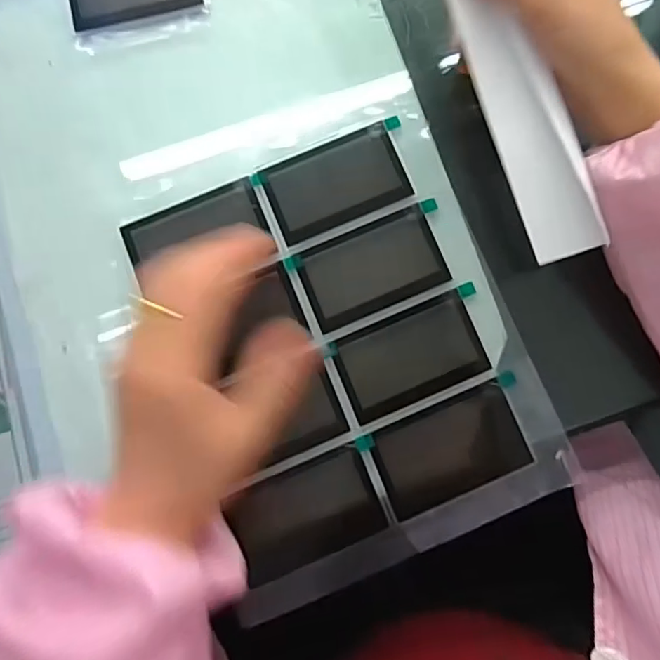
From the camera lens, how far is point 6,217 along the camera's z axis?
0.353 m

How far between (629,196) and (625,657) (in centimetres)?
22.3

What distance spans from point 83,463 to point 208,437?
12.6cm

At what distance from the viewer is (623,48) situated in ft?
0.727

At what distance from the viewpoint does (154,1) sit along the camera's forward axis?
1.124 ft

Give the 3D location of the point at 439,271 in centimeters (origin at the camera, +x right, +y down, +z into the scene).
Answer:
(6.9, -3.9, 32.3)

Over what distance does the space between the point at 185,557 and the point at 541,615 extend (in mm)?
276

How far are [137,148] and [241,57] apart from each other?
8.9 cm

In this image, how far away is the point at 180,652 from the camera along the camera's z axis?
0.895ft

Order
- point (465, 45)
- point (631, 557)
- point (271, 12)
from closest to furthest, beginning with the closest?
point (465, 45)
point (631, 557)
point (271, 12)

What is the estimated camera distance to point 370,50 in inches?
13.02

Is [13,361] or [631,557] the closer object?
[631,557]

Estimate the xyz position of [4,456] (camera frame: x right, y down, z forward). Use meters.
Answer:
(-0.186, 0.067, 0.352)

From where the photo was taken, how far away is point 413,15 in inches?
12.85

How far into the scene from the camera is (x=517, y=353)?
1.055 feet

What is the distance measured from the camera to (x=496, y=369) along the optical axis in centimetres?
32.2

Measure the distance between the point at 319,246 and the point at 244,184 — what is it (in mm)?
61

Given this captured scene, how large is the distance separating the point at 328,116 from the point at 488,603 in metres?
0.364

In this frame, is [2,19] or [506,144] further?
[2,19]

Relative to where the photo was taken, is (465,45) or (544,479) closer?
(465,45)

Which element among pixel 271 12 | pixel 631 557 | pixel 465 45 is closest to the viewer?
pixel 465 45

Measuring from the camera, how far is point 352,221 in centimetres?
33.2

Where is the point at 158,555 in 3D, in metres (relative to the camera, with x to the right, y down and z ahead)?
(-0.070, 0.090, 0.255)
